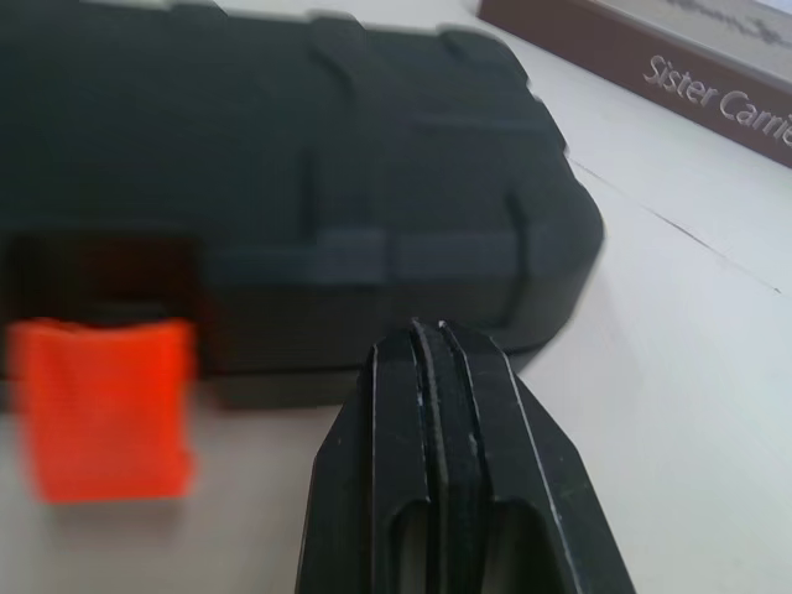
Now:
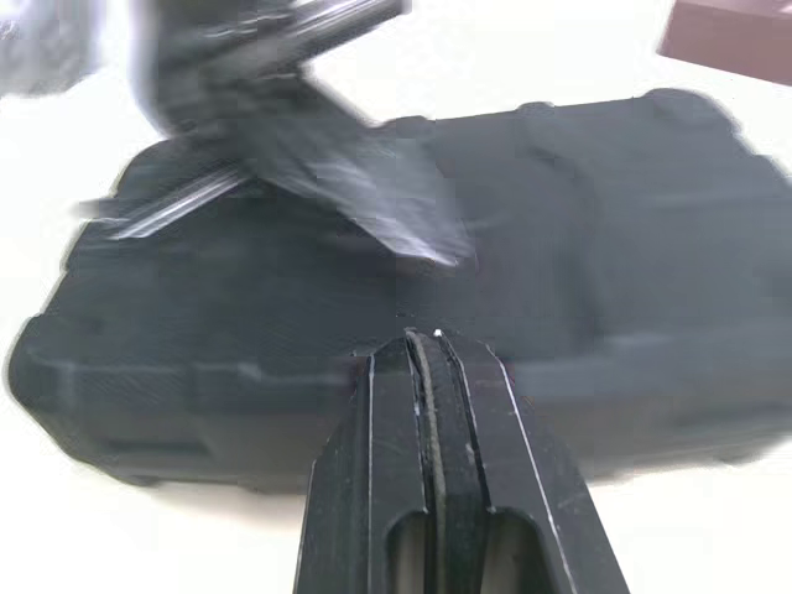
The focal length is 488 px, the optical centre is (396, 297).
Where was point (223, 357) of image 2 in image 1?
out of view
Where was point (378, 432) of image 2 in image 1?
on the gripper
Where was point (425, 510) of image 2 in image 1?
on the gripper
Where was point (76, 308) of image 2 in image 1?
out of view
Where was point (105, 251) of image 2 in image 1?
out of view
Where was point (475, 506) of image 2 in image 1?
on the gripper
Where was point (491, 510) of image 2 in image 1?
on the gripper
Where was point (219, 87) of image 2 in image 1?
out of view
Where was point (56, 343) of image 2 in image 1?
out of view
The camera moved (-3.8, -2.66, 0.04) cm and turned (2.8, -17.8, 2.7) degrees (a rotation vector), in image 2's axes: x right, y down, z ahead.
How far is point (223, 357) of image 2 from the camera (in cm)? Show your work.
In image 1: out of view, so can't triangulate
Estimated depth ≈ 10.8 cm
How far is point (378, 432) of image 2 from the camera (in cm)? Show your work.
In image 1: it moves with the camera, so can't triangulate
Estimated depth ≈ 6.1 cm
